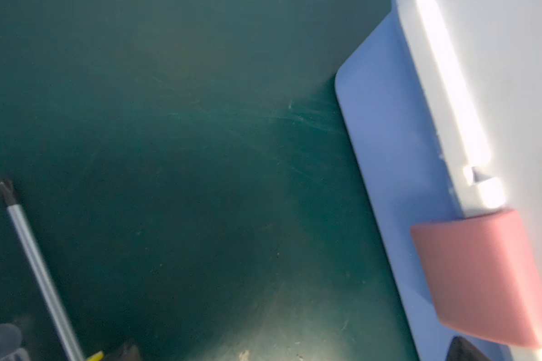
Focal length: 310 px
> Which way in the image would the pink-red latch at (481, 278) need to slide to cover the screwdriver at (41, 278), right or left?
Left
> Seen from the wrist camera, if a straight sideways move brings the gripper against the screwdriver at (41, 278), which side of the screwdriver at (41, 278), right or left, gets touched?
Right
